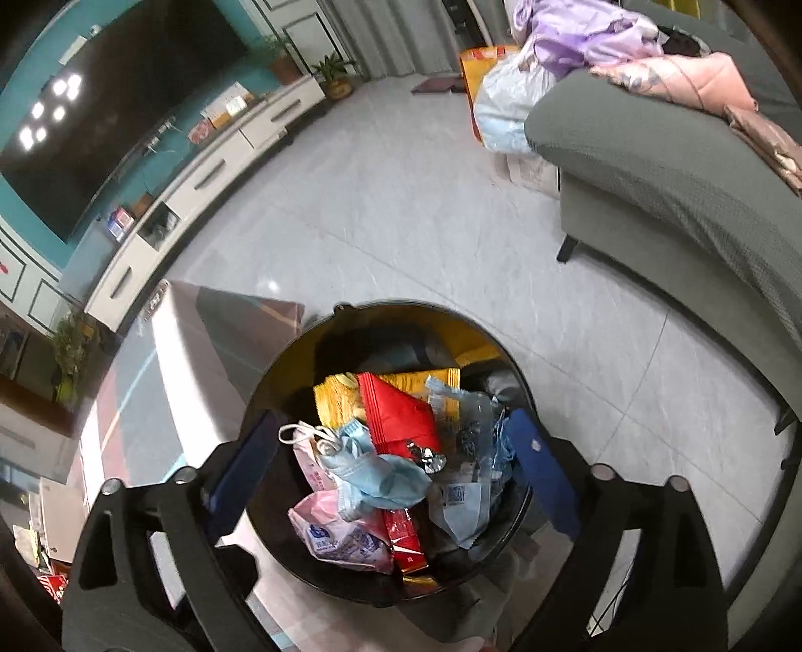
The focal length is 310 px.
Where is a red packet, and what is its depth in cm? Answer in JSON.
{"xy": [399, 417], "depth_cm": 18.7}
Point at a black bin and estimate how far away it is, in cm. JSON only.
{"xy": [396, 336], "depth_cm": 27.0}
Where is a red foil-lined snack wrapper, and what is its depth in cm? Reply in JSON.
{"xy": [405, 544], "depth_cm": 19.5}
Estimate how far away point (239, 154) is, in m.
1.449
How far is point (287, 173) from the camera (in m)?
1.417
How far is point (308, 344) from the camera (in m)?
0.256
